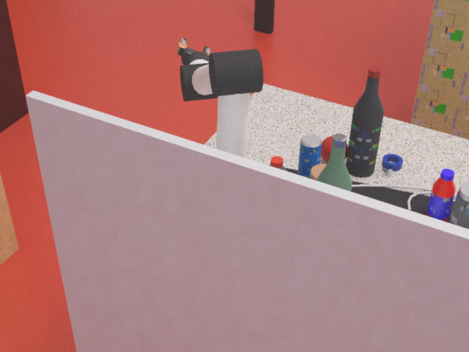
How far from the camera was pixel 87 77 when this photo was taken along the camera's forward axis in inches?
141.75

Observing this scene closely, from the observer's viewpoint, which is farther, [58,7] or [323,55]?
[58,7]

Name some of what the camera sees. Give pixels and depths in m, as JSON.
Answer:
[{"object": "can", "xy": [308, 154], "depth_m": 1.748}]

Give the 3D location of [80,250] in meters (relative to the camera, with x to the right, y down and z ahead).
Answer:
(-0.312, 0.151, 1.442)

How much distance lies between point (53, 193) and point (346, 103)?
2.273 metres

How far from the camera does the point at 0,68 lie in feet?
10.089

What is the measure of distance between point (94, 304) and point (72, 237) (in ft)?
0.613

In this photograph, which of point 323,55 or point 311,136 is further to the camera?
point 323,55

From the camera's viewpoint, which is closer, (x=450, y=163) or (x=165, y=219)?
(x=165, y=219)

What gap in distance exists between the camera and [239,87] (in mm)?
1363

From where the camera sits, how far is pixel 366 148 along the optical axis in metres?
1.795

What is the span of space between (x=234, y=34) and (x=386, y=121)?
208.0 centimetres

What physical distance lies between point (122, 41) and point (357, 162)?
2.391 m

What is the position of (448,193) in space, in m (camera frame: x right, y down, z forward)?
(0.497, 0.040, 1.652)

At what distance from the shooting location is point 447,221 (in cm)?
171.9

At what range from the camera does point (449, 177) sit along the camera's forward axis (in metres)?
1.636

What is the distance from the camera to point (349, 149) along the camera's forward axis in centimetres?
183.3

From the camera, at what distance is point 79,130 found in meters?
1.236
